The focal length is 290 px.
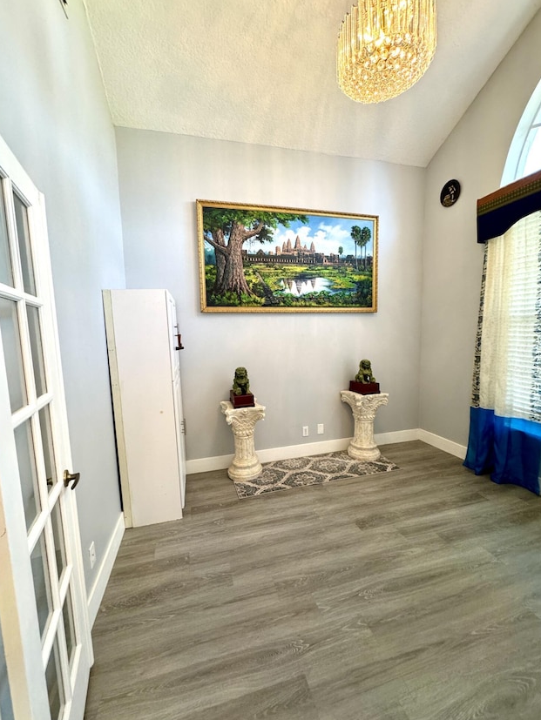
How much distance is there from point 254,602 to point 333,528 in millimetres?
756

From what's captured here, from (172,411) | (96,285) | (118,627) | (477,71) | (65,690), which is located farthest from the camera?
(477,71)

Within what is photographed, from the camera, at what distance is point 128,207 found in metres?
2.51

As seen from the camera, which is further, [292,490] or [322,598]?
[292,490]

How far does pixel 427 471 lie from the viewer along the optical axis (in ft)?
9.06

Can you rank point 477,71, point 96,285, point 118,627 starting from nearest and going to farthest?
point 118,627, point 96,285, point 477,71

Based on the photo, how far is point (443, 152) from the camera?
3.01 meters

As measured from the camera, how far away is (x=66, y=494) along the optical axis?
3.42 ft

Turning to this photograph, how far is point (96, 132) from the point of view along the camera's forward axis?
192 centimetres

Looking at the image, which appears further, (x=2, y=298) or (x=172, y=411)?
(x=172, y=411)

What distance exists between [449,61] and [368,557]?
3.88m

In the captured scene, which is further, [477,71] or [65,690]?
[477,71]

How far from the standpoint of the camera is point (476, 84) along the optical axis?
2582 millimetres

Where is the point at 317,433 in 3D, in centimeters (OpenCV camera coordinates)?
(53, 82, 320)

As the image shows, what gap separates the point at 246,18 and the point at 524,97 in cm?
224

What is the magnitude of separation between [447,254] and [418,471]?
2.28m

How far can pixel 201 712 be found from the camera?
106 cm

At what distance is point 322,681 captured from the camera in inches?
45.0

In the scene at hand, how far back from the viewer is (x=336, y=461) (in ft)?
9.88

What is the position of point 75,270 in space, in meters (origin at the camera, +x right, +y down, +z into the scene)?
(-1.00, -0.46, 1.46)

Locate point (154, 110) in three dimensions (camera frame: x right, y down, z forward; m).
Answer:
(-0.96, -2.08, 2.38)

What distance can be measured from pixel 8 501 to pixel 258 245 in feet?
8.74

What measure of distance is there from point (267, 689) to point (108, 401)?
5.57 ft
